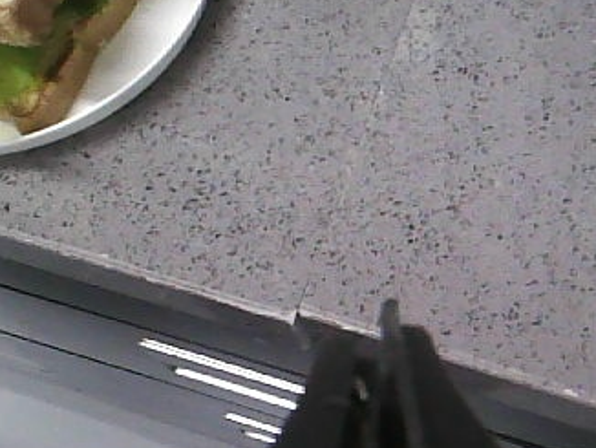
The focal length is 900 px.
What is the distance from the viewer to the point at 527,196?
0.32 m

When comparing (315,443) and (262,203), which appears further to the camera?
(262,203)

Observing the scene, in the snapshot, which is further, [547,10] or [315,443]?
[547,10]

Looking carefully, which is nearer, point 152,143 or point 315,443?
point 315,443

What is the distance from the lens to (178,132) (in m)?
0.35

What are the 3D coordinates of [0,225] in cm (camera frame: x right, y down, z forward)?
(-11.1, 0.0, 35.0)

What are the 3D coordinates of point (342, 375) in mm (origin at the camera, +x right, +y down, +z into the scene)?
(5, 17, 101)

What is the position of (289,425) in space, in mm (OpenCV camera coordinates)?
(-1, 20, 92)

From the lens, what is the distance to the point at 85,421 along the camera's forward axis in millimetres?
1121

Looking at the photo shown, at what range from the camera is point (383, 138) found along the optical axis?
0.34 metres

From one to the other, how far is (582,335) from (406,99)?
0.362ft

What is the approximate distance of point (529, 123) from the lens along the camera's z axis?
33.4 cm

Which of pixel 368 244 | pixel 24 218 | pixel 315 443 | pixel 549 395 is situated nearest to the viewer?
pixel 315 443

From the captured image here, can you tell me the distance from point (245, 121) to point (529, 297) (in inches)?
5.01

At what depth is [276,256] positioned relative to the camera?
32.8cm

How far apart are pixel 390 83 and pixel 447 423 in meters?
0.27

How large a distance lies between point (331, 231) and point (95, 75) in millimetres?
117

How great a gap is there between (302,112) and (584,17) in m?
0.12

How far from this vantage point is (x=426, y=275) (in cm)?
31.7

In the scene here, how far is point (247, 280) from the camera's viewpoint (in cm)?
32.7

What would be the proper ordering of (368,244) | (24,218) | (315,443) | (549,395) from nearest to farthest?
(315,443), (549,395), (368,244), (24,218)

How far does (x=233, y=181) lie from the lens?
343mm

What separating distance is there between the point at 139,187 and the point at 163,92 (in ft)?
0.14
